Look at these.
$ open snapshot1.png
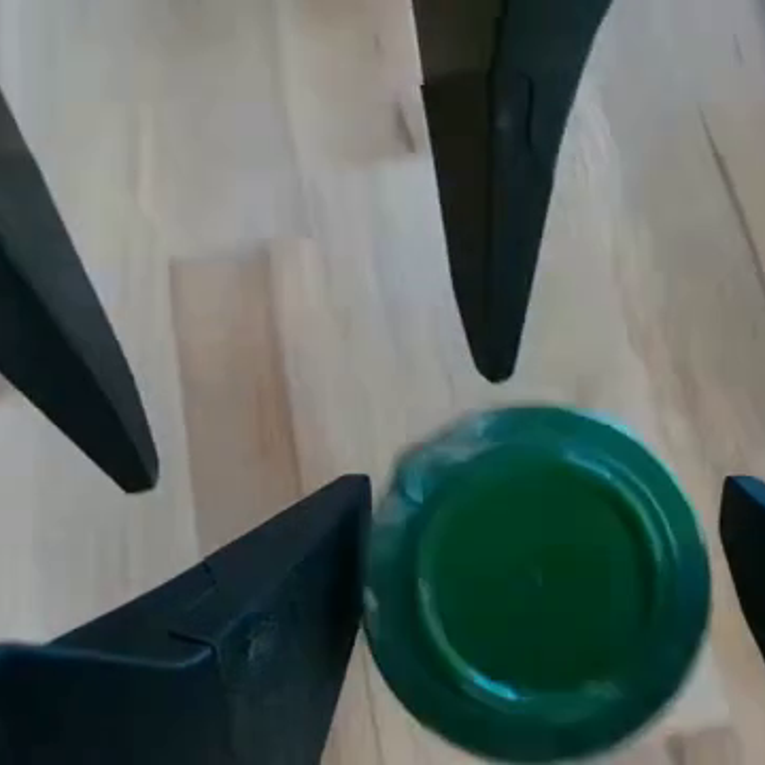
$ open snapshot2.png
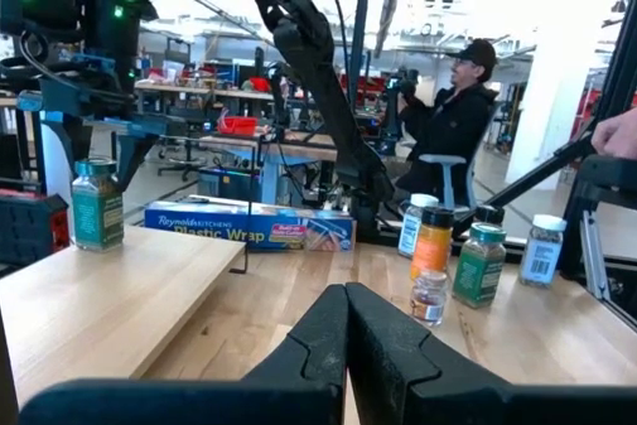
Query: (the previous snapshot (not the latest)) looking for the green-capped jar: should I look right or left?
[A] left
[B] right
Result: B
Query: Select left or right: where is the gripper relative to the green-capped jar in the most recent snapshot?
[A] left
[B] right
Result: B
